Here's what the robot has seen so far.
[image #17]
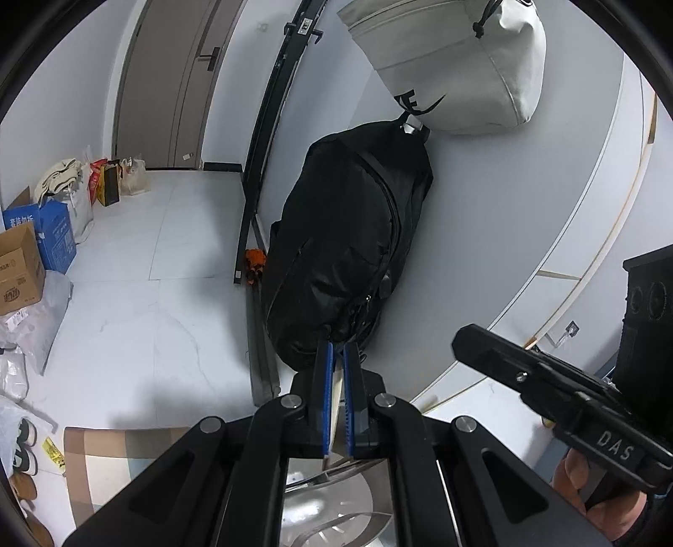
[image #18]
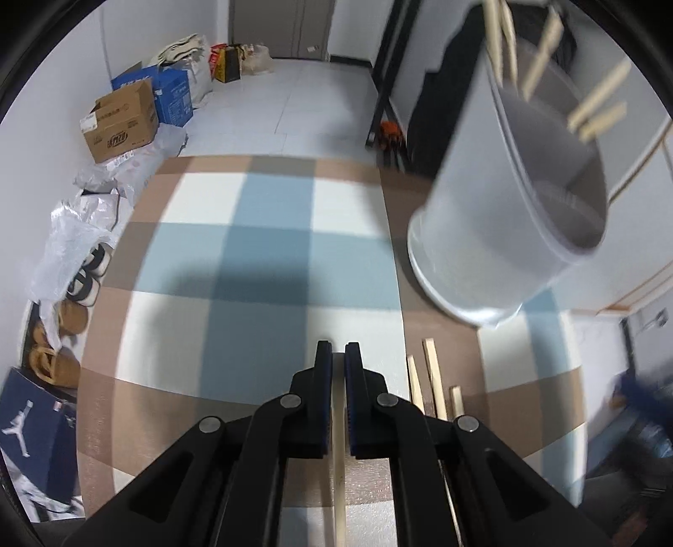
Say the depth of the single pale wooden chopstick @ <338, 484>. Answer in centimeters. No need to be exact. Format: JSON {"answer_cm": 10}
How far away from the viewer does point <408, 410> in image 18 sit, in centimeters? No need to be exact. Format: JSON {"answer_cm": 7}
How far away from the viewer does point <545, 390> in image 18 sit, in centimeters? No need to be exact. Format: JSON {"answer_cm": 16}
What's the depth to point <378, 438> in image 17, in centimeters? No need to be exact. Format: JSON {"answer_cm": 6}
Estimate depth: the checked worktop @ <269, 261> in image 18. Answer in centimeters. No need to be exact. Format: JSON {"answer_cm": 17}
